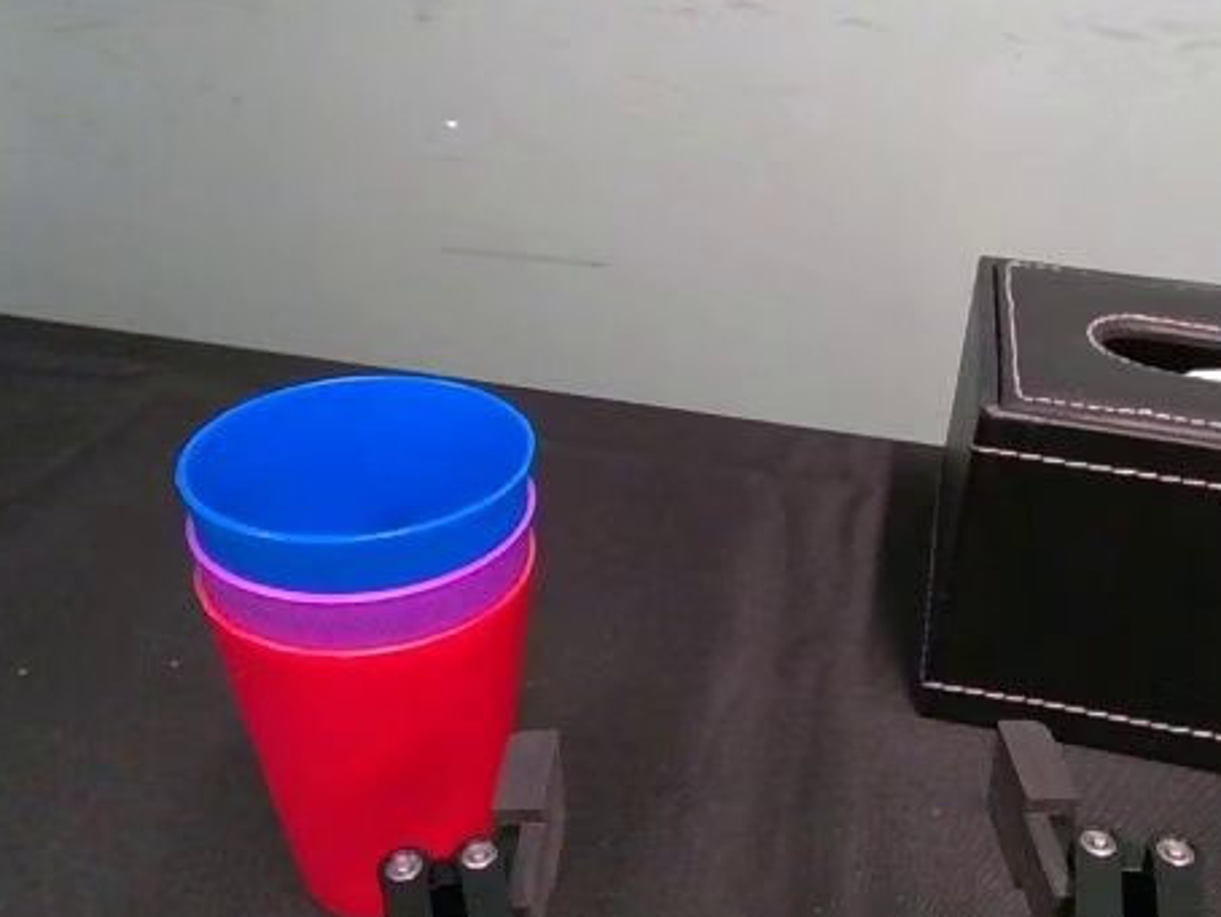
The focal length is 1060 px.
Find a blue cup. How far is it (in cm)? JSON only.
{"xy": [372, 480], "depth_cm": 22.8}
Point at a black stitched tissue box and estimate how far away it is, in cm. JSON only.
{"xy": [1211, 566], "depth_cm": 25.4}
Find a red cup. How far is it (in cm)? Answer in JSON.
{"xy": [380, 743], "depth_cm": 18.7}
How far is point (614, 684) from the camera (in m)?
0.298
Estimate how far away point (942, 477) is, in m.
0.374
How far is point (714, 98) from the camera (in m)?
0.674
